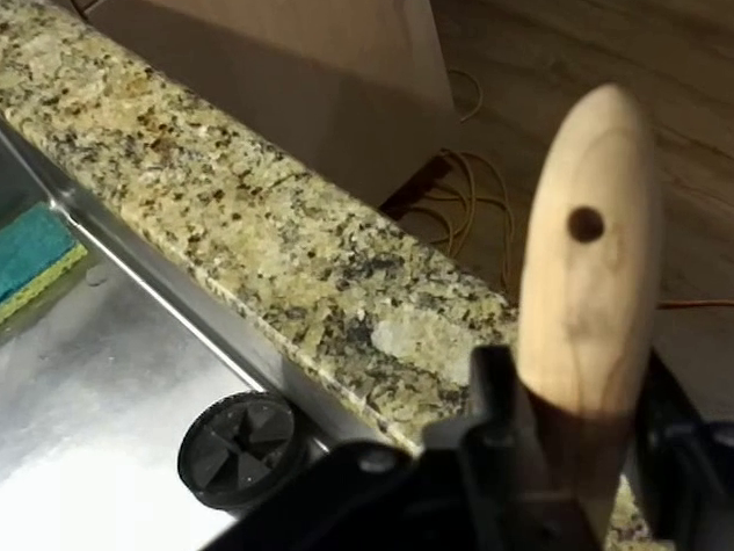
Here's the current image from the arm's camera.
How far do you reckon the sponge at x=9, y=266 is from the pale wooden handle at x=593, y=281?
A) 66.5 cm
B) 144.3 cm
A)
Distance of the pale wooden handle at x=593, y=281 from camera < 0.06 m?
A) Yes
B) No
B)
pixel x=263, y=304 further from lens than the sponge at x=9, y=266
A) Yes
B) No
B)
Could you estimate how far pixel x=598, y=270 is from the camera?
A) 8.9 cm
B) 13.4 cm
B)
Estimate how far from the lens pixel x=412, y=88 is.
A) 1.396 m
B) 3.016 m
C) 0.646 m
A)
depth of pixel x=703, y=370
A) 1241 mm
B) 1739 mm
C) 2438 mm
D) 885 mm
A)
